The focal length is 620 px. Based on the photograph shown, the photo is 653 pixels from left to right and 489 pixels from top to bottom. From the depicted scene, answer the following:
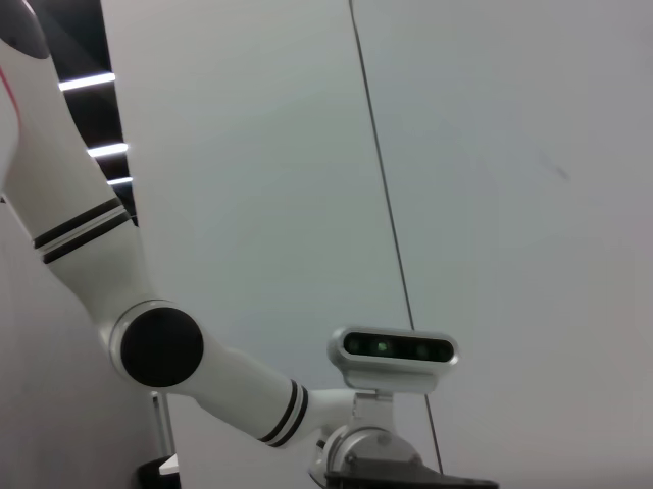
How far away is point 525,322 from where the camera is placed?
81.1cm

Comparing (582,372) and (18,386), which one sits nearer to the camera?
(582,372)

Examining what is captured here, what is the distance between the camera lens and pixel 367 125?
874 millimetres

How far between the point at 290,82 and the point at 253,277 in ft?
0.93

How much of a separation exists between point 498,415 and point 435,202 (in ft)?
0.97

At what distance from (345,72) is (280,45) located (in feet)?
0.33

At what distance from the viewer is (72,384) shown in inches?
89.29

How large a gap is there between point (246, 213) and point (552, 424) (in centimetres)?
49.1

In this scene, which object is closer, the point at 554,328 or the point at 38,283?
the point at 554,328

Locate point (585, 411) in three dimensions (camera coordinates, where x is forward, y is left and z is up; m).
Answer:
(0.789, -0.318, -0.209)

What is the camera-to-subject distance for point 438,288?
832 mm

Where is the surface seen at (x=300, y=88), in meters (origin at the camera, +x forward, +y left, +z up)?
(0.880, 0.047, 0.225)

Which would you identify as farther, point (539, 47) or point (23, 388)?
point (23, 388)

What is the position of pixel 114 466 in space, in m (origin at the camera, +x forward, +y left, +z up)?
(2.393, 0.838, -0.846)

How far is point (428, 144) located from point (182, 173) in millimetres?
351

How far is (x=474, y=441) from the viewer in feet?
2.60

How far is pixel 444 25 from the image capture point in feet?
2.87

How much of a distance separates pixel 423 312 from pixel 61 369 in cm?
181.5

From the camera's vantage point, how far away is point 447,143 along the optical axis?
86.9cm

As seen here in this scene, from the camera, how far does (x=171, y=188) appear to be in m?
0.88

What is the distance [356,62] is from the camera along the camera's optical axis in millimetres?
878
